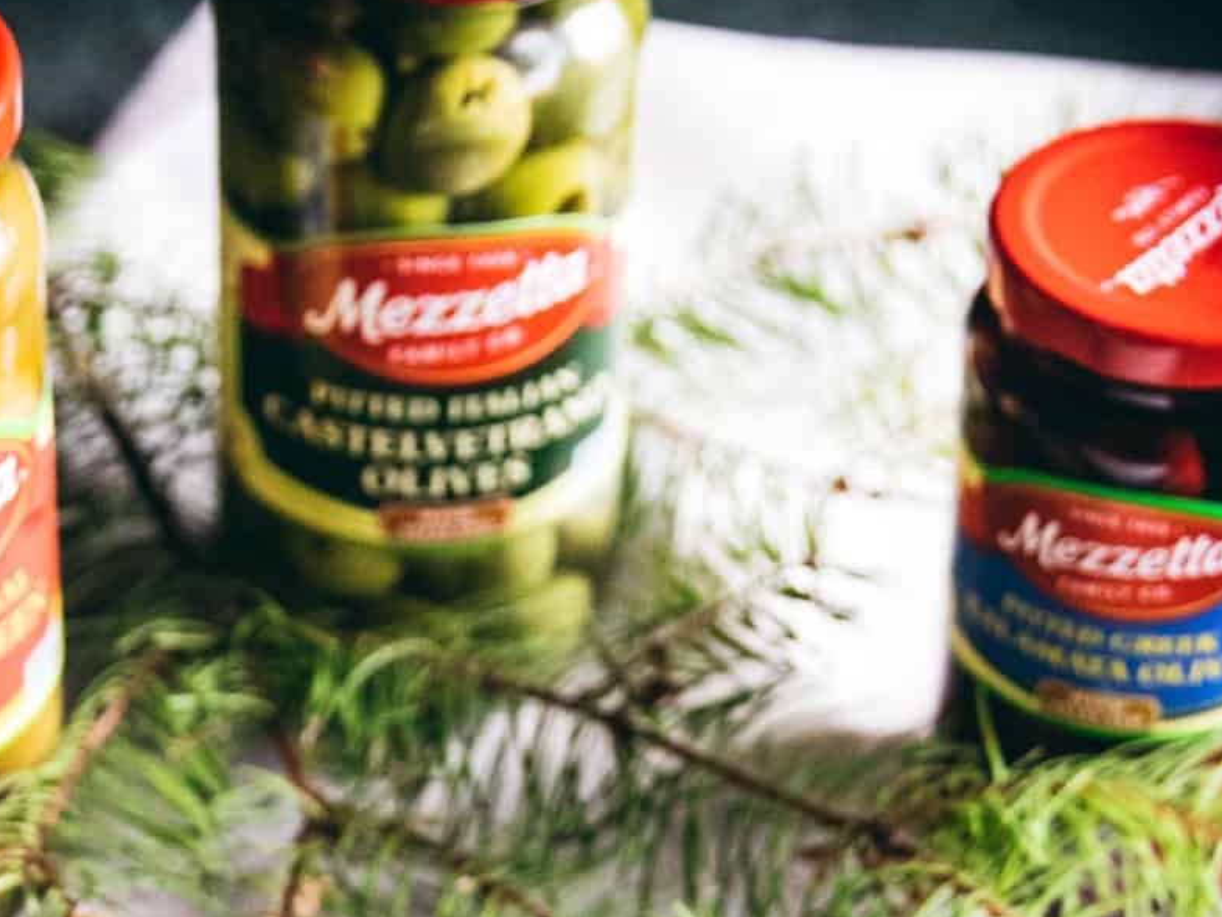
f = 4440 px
Relative to the camera, the jar of black olives @ (1157, 434) sits at a depth of 73.9 centimeters.
